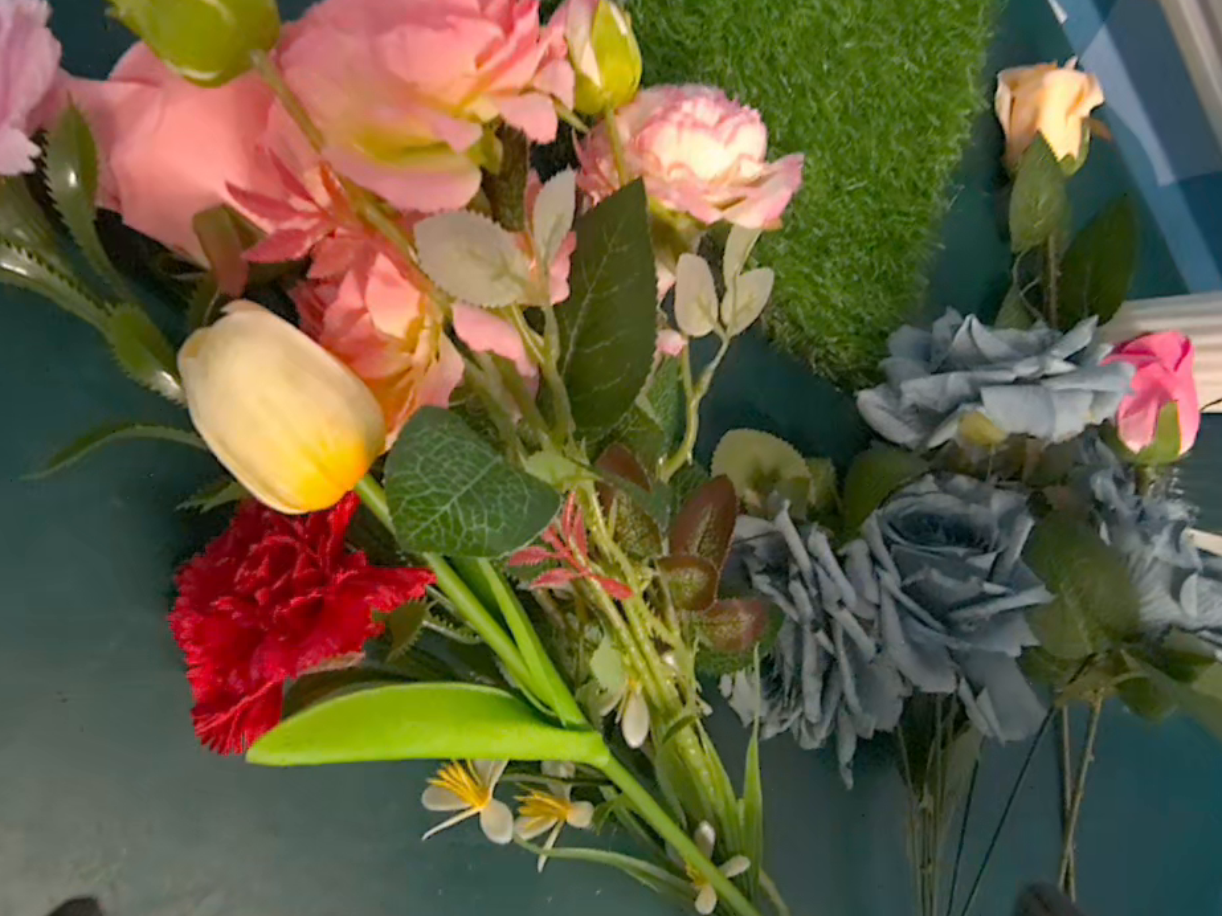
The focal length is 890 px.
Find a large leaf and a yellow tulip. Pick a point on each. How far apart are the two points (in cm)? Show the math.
Large leaf: at (465, 503), depth ≈ 17.6 cm
Yellow tulip: at (280, 404), depth ≈ 17.5 cm
Gap across the image ≈ 4.1 cm
Depth gap = 17.6 − 17.5 = 0.1 cm
Total distance = √(gap across the image² + depth gap²) = √(4.1² + 0.1²) = 4.1 cm
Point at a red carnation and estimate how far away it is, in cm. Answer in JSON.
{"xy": [280, 608], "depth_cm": 19.5}
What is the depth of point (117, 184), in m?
0.183
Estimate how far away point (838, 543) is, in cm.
33.0
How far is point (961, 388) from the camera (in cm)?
32.3
